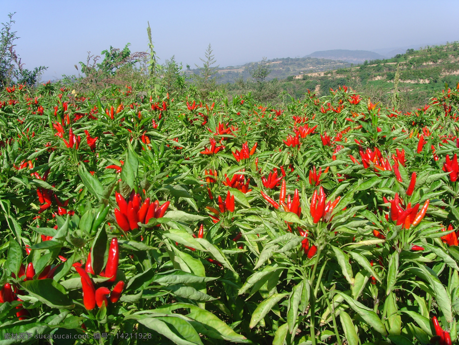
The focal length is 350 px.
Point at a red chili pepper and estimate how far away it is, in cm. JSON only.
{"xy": [112, 261], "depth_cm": 43.0}
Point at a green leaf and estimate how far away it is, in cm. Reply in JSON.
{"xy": [179, 277], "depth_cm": 45.0}
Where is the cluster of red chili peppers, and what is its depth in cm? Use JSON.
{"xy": [102, 290], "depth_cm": 42.0}
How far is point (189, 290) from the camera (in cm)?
46.2
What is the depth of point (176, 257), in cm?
52.1
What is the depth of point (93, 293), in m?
0.426
